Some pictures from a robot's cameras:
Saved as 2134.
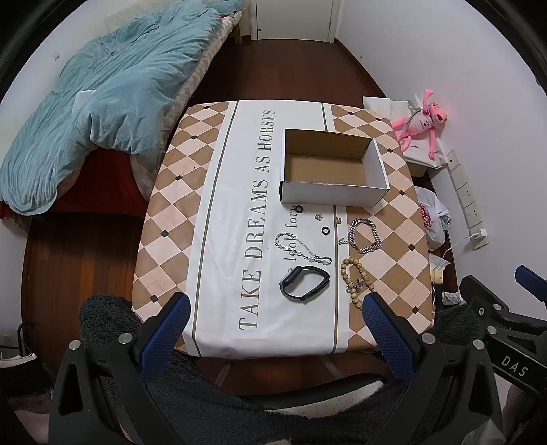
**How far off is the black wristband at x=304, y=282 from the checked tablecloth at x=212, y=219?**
19.2 cm

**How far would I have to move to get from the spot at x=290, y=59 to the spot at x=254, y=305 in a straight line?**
196.1 cm

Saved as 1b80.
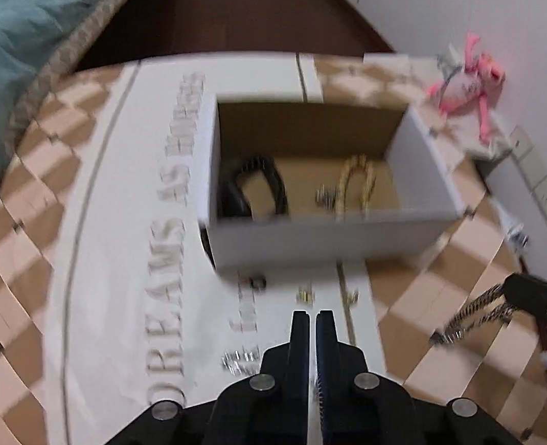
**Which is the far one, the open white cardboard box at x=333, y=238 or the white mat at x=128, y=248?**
the white mat

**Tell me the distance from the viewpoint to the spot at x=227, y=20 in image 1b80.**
139.3 cm

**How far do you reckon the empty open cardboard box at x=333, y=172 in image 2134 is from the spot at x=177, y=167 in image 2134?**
32.7 cm

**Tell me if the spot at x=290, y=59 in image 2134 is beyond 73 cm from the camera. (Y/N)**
Y

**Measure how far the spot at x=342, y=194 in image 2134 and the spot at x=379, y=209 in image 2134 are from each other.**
10.0 cm

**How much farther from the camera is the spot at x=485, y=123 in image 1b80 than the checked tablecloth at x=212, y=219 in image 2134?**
36.1 cm

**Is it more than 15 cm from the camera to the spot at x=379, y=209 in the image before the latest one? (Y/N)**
Y

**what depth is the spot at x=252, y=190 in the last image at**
27.7 cm

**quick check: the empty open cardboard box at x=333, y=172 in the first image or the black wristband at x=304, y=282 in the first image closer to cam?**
the black wristband

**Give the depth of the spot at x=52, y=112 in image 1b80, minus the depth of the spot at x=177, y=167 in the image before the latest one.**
-7.6 cm

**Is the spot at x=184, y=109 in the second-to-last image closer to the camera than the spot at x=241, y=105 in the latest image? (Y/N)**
N

